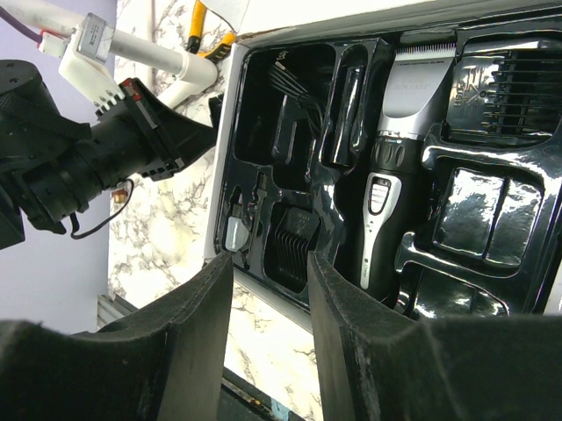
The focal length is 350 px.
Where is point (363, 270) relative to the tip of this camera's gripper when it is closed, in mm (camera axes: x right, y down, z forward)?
(58, 18, 75)

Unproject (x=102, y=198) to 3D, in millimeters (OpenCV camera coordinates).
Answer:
(-411, -31, 777)

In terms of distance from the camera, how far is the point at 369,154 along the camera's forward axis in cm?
22.6

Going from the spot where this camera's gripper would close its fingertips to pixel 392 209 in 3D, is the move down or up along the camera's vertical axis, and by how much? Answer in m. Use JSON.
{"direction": "up", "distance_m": 0.022}

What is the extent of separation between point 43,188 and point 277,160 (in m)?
0.191

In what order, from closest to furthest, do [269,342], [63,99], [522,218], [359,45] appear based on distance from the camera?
[522,218], [359,45], [269,342], [63,99]

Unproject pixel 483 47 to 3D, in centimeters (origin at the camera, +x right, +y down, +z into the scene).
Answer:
(9.8, -8.1, 16.8)

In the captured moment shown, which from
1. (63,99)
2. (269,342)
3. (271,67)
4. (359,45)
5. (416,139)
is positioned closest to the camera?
(416,139)

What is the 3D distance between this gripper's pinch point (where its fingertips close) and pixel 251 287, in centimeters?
14.6

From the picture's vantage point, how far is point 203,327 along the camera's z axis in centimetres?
9.1

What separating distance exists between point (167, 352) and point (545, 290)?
15.6 centimetres

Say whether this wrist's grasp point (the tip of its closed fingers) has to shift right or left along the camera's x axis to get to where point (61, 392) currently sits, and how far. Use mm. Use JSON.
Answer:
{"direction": "left", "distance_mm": 20}

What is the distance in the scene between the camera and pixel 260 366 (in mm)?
369

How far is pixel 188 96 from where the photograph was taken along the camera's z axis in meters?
0.461

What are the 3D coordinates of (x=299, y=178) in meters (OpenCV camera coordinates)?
(0.013, -0.028, 0.290)

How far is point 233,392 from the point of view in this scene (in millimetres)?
408

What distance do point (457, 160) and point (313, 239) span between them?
0.364ft

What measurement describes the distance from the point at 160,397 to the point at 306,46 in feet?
0.827

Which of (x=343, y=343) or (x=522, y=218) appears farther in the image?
(x=522, y=218)

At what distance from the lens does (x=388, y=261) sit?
212 mm

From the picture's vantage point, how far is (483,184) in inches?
7.04

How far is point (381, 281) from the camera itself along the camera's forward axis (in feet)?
0.712

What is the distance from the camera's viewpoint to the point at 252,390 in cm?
38.3

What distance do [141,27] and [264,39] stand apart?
0.441 metres

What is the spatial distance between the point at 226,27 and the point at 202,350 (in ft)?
1.405

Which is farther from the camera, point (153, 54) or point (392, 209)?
point (153, 54)

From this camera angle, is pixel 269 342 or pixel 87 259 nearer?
pixel 269 342
